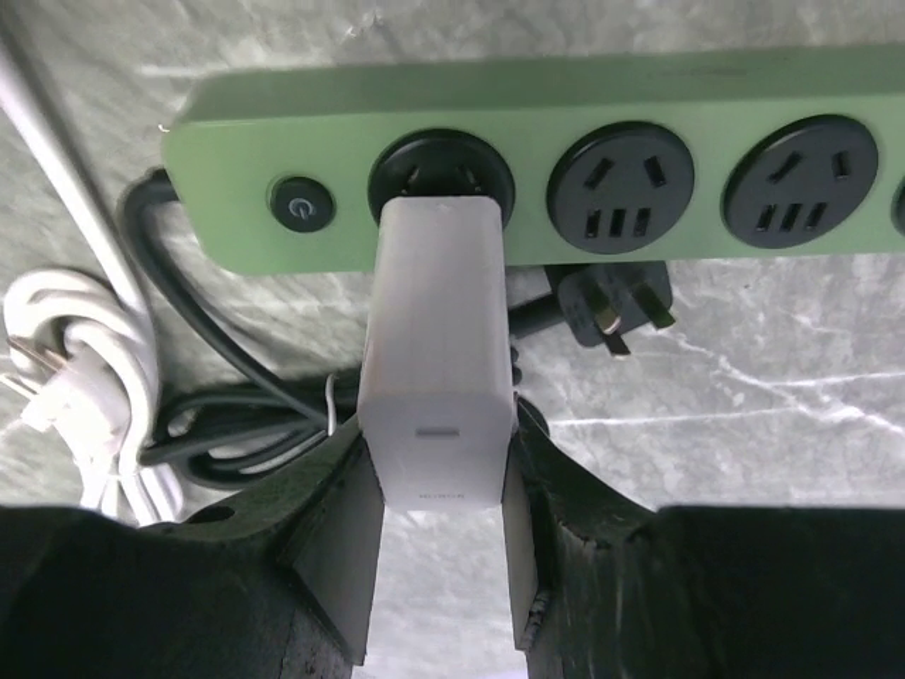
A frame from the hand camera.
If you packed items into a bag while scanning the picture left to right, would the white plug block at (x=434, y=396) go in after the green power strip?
yes
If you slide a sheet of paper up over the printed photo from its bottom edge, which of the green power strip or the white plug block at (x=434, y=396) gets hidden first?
the white plug block
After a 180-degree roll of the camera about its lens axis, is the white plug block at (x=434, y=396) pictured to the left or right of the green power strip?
left
